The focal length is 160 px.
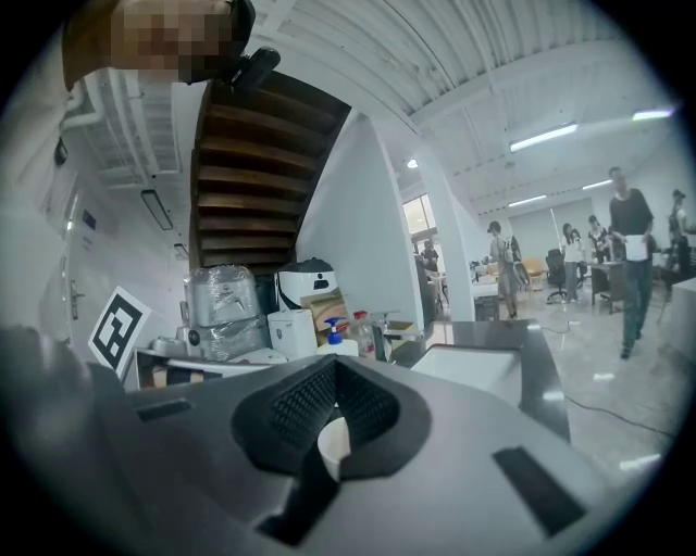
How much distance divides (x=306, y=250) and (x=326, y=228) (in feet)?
1.474

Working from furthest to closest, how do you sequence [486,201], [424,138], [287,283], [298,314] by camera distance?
[486,201] > [424,138] > [287,283] > [298,314]

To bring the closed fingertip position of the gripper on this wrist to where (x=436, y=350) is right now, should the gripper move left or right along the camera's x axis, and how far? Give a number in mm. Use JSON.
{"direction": "right", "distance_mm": 334}

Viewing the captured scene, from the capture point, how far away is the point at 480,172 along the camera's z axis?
225.4cm

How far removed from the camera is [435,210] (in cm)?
162.3

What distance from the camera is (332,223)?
160.1cm

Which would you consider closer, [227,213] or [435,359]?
[435,359]

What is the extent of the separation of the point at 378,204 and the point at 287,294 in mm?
1042

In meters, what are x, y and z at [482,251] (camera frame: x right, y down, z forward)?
(4.320, -0.829, 4.207)

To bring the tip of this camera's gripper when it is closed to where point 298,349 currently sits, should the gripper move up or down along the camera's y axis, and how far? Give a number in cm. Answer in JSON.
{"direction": "down", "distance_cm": 36.7}

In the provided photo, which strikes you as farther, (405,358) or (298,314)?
(298,314)

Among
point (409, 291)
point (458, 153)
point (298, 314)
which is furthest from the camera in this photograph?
point (458, 153)

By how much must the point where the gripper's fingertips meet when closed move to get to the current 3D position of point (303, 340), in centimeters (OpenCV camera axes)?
(-23.6, 33.0, 84.6)

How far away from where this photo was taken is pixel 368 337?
116.6 centimetres

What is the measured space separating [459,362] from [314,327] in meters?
0.858

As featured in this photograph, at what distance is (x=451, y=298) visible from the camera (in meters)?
1.563

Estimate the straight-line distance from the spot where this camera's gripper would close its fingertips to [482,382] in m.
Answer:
0.422

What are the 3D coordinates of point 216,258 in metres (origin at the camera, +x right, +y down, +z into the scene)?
(-1.556, -0.233, 1.720)

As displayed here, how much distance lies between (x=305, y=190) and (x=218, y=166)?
908 mm

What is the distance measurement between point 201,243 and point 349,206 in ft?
5.449

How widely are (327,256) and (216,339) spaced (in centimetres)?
121.8

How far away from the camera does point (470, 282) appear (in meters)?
1.466

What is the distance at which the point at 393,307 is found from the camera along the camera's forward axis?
1.199m

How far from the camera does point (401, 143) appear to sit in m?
1.522

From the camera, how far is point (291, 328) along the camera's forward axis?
923 millimetres

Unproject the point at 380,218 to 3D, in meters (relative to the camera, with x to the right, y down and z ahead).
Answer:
(0.281, -0.459, 1.215)

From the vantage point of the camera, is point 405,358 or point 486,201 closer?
point 405,358
